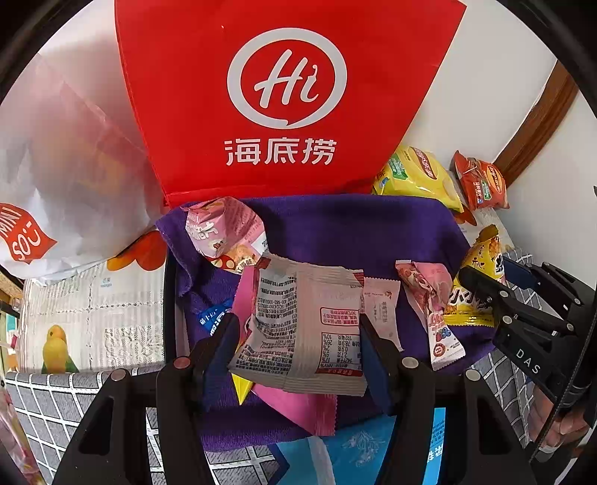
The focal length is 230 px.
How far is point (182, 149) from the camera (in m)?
0.152
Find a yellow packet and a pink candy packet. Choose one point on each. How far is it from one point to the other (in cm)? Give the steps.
Yellow packet: at (411, 172), depth: about 26.6 cm
Pink candy packet: at (224, 230), depth: about 15.8 cm
Offset in the image plane: about 22.9 cm
Depth offset = 26.6 - 15.8 = 10.8 cm
Distance = sqrt(offset in the image plane^2 + depth offset^2) = sqrt(22.9^2 + 10.8^2) = 25.3 cm
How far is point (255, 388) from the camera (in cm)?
12.5
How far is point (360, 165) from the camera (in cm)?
20.2
